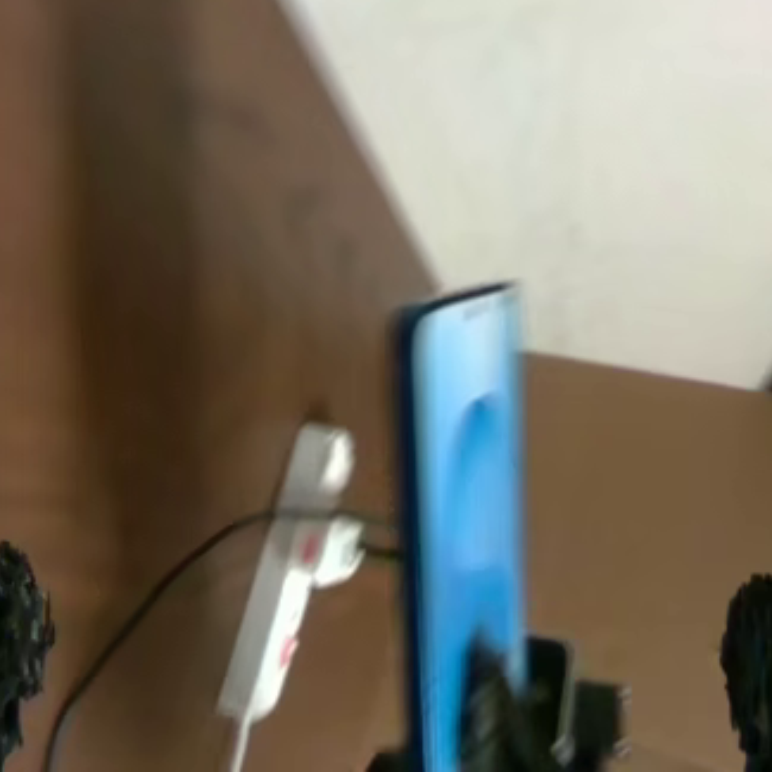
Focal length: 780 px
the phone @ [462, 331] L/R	right
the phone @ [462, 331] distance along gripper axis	0.102 m
